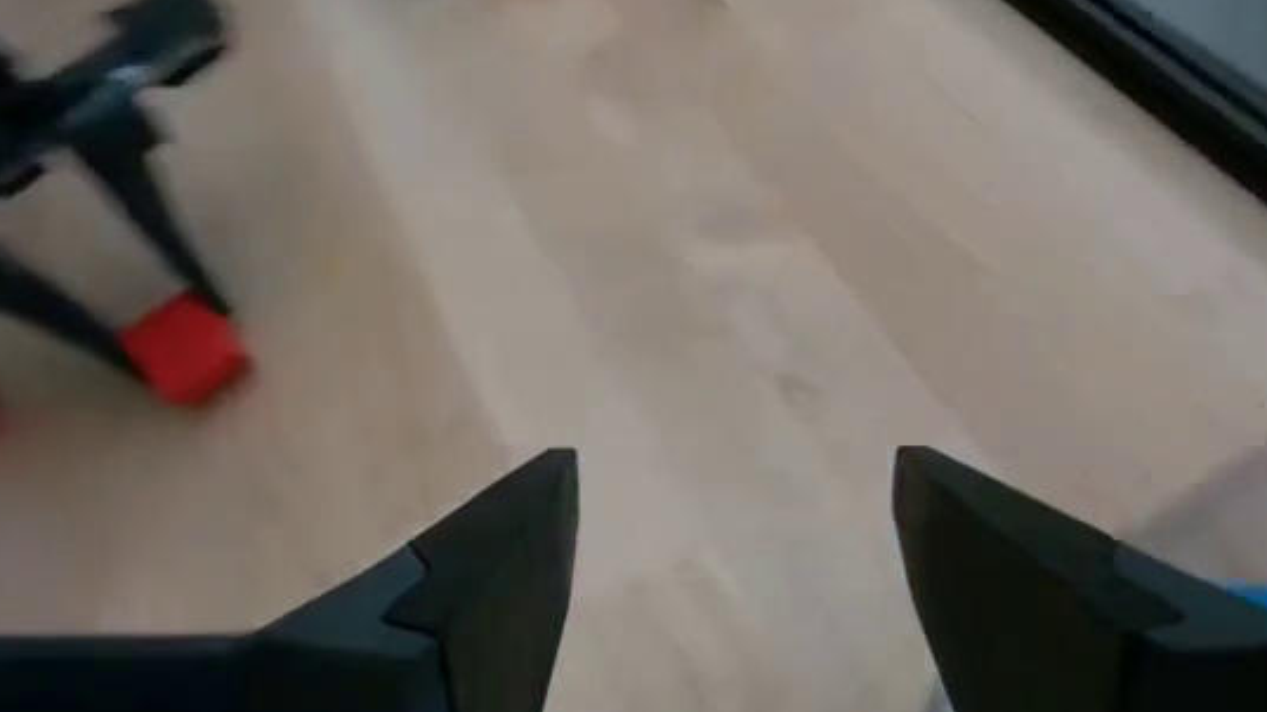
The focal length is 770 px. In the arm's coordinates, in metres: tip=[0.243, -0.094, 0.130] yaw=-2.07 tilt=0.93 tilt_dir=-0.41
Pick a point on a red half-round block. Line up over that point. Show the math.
Red half-round block: pixel (180, 343)
Where the gripper would land: (757, 655)
Error right in the picture ≈ -0.199 m
Error up in the picture ≈ 0.102 m
Picture right, in the arm's axes = (cos(yaw), sin(yaw)) = (cos(-2.07), sin(-2.07)) = (-0.479, -0.878)
Picture up, in the arm's axes = (-sin(yaw), cos(yaw)) = (0.878, -0.479)
Move = error right * picture right + error up * picture up = -0.199 * (-0.479, -0.878) + 0.102 * (0.878, -0.479) = (0.185, 0.126) m
Target = tip + move = (0.243, -0.094) + (0.185, 0.126) = (0.428, 0.032) m
Distance to move = sqrt(0.185^2 + 0.126^2) = 0.224 m
Lined up to begin with (within 0.02 m)? 0.224 >= 0.02, so no
